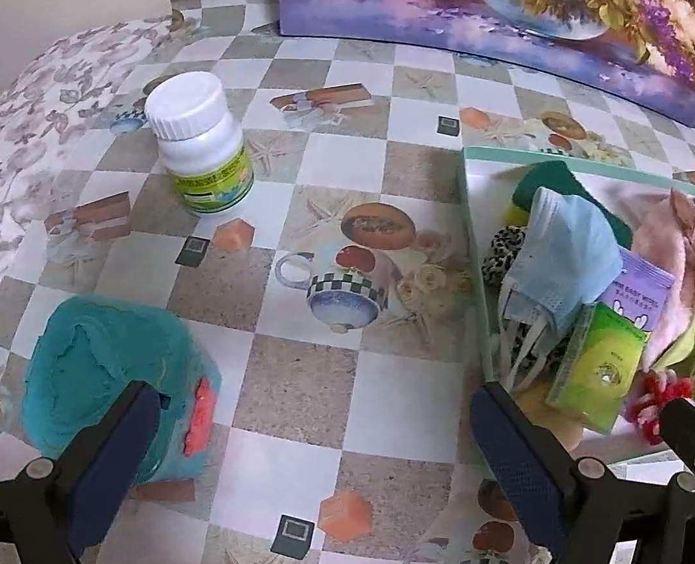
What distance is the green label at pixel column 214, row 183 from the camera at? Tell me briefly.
Looks like 24.3 cm.
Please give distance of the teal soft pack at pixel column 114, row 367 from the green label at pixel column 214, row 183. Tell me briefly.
Roughly 14.4 cm.
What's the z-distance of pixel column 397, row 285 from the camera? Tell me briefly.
Maybe 26.0 cm.
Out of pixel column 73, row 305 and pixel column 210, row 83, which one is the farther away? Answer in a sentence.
Pixel column 210, row 83 sits farther back.
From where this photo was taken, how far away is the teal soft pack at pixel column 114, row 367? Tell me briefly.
About 14.2 cm.
